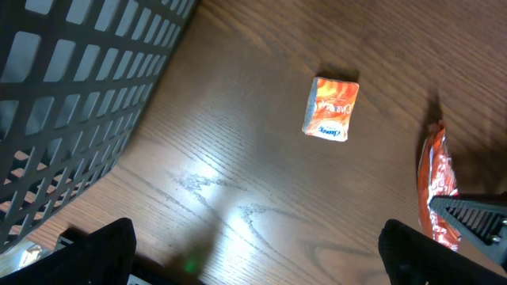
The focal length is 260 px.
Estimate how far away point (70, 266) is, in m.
0.068
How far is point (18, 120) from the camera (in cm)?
14.1
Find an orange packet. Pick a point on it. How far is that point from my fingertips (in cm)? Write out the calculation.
Where the fingertips would meet: pixel (252, 233), depth ≈ 9.5 cm
Orange packet: pixel (333, 93), depth ≈ 31.4 cm
Ahead = object depth − fingertip depth = 31.4 − 9.5 = 21.9 cm
Right of the fingertips ≈ 9.7 cm
Down from the fingertips ≈ -9.3 cm
Total distance = √(ahead² + right² + down²) = √(21.9² + 9.7² + (-9.3)²) = 25.7 cm
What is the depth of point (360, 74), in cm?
33.3
